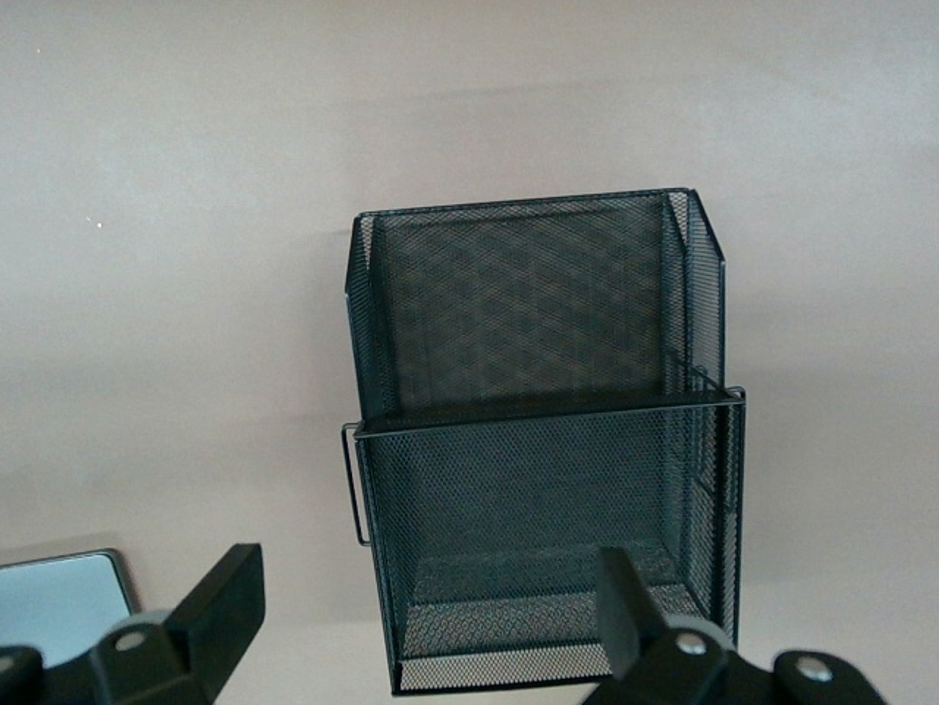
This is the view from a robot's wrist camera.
Q: Let me know the depth of the basket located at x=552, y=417. Roughly is fine.
A: The basket sits about 0.35m away.
Q: how much left or right till im lined up with the basket
Roughly is fine.
A: It comes to 0.06m to the right.
